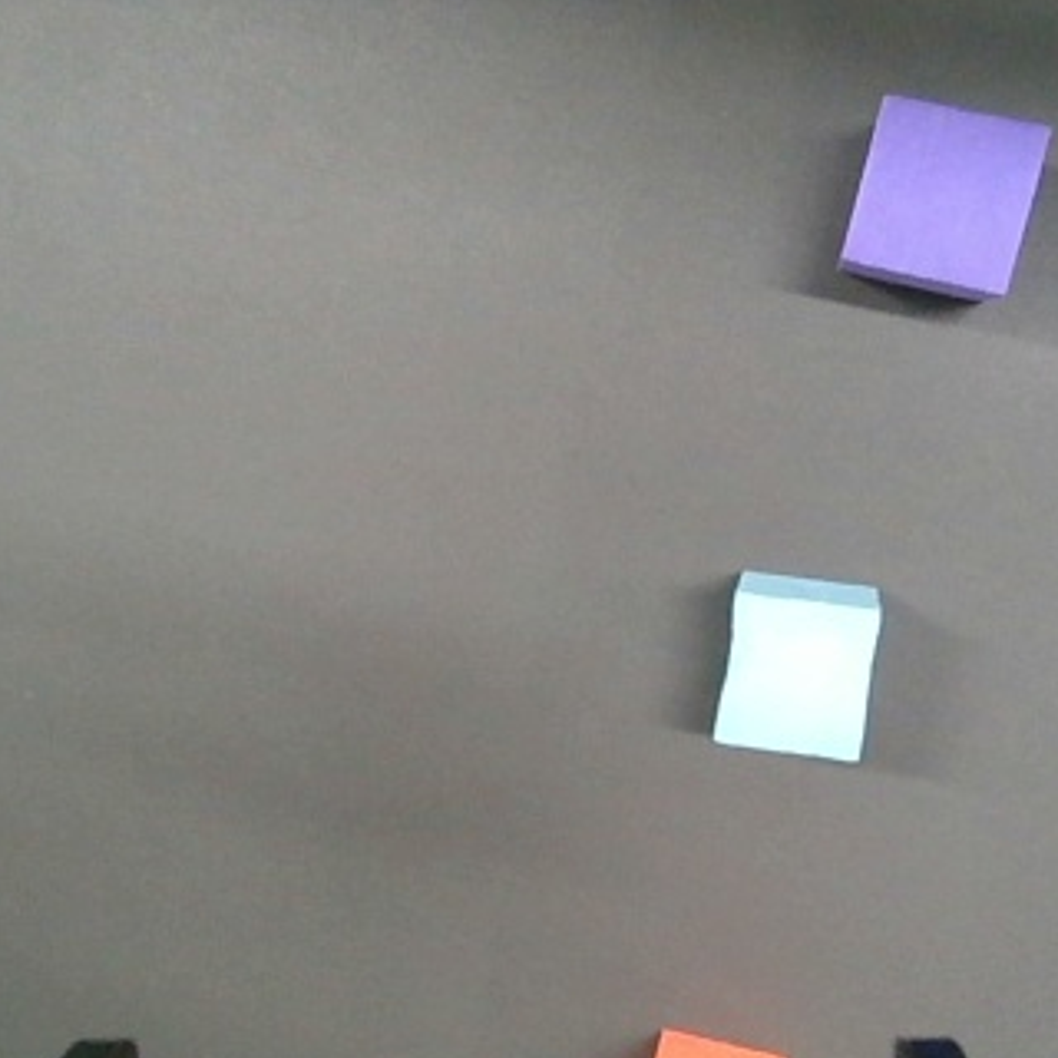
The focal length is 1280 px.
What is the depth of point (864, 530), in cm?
54.7
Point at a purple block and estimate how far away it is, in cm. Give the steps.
Location: (947, 190)
Endpoints: (923, 284), (966, 114)
Apparent size = √((966 - 923)² + (284 - 114)²) = 175 px
True size ≈ 6.0 cm
Depth = focal length × true size / apparent size = 1280 × 6.0 / 175 = 43.9 cm
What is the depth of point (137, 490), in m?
0.601
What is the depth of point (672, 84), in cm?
52.6
